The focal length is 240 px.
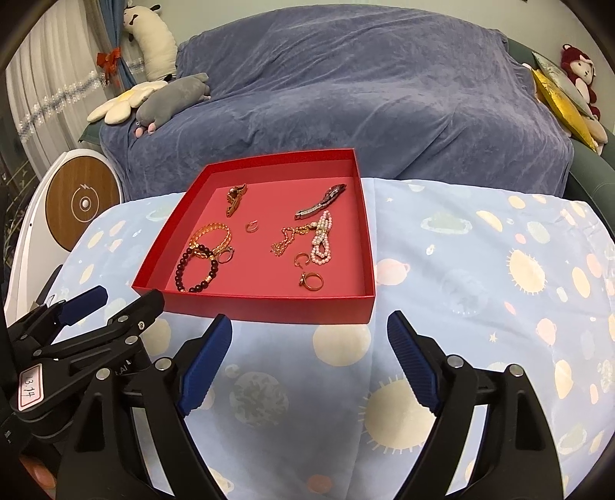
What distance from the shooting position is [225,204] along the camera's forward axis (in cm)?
34.8

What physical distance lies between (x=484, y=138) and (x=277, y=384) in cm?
90.0

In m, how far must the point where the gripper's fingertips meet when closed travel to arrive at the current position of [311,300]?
0.04

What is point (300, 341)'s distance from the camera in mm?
198

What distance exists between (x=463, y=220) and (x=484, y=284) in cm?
9.6

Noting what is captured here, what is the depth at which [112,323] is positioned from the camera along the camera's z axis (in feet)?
0.29

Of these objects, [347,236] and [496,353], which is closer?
[496,353]

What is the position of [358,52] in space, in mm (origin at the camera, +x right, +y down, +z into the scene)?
(229, -899, 783)

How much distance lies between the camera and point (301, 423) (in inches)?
5.89

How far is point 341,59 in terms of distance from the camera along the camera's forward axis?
808 mm

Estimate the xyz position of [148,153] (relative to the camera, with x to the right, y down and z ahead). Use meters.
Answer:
(-0.716, -0.432, 0.819)

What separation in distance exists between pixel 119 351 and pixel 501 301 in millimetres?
308

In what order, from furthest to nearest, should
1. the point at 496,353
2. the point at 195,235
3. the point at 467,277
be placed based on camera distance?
the point at 195,235 → the point at 467,277 → the point at 496,353

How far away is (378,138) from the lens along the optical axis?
0.67 metres

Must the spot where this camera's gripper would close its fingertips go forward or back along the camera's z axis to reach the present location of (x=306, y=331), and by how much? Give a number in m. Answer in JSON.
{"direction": "forward", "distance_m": 0.075}

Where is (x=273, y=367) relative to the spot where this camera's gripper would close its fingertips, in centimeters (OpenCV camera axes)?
(-3.1, 6.5, 5.5)

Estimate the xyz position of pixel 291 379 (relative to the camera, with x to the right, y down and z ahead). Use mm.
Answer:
(-14, 108, 176)

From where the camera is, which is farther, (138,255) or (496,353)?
(138,255)

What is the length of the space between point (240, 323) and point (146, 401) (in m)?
0.17

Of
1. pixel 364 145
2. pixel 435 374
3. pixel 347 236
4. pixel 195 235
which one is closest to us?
pixel 435 374

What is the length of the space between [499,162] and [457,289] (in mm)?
754

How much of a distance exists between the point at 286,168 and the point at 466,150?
2.184 feet

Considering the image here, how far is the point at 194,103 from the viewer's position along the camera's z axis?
37.20 inches

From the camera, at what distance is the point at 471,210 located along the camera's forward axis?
0.27m

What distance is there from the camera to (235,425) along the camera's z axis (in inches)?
5.92

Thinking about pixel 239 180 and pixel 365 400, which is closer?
pixel 365 400

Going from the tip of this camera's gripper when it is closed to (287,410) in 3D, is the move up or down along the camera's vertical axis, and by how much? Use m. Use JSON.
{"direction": "down", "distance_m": 0.092}
